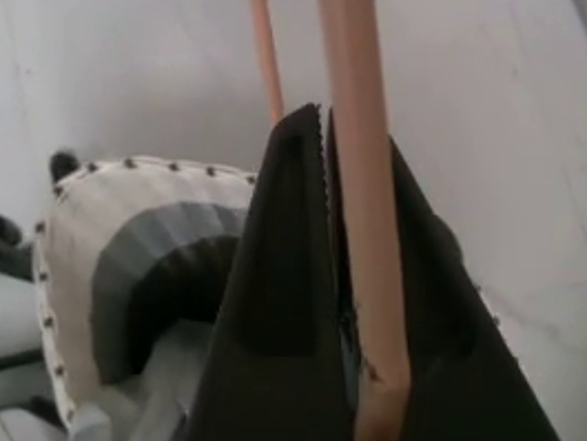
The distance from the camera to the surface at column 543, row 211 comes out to 1155mm.
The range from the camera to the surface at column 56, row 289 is 637mm.
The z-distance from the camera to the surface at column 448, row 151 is 1149mm.
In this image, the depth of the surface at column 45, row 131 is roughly 1080mm.
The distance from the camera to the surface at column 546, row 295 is 1140mm.
